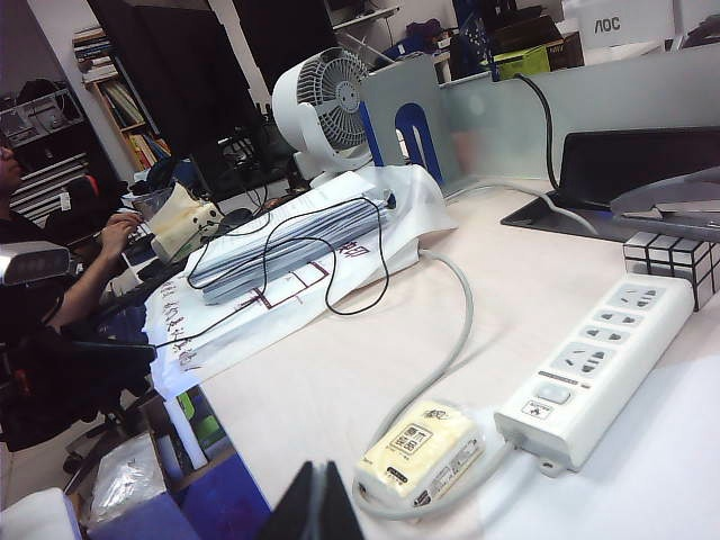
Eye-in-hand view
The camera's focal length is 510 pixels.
Operator: Could you tell me how far to the left or right the power strip at pixel (599, 369) is from the fingers?
Robot: 163 millimeters right
Operator: Give me the depth of the power strip at pixel (599, 369).
Robot: 350 millimeters
